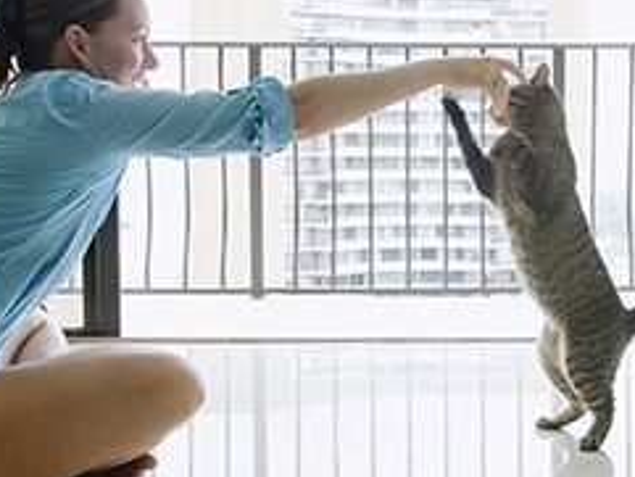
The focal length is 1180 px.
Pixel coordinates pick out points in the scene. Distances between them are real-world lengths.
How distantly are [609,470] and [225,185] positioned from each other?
3.41 m

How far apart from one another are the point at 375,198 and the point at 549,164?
3134mm

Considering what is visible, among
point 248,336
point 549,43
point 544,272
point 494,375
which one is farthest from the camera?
point 549,43

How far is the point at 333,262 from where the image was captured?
520cm

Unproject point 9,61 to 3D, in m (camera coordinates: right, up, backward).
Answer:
(-0.47, 0.27, -1.93)

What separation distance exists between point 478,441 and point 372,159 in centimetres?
308

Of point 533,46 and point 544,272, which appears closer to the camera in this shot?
point 544,272

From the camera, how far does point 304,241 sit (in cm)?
522

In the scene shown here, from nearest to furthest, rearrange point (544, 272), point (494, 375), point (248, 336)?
point (544, 272)
point (494, 375)
point (248, 336)

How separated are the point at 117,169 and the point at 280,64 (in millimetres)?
3338

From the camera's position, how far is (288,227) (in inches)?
205

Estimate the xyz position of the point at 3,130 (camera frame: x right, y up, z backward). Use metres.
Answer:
(-0.44, 0.15, -1.77)

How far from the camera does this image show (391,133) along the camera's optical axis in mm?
5262

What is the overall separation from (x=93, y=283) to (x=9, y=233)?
1.98 meters

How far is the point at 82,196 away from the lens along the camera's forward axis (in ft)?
6.15

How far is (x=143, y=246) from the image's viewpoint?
5.30 meters

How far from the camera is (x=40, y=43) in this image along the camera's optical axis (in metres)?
1.91

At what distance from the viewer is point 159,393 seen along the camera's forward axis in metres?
1.81

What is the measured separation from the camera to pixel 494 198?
2.21 meters

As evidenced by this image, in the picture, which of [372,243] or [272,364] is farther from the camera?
[372,243]

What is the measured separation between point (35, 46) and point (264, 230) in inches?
127

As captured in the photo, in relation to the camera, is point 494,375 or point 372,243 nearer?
point 494,375

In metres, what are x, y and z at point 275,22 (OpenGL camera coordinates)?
(-0.17, 0.92, -5.14)
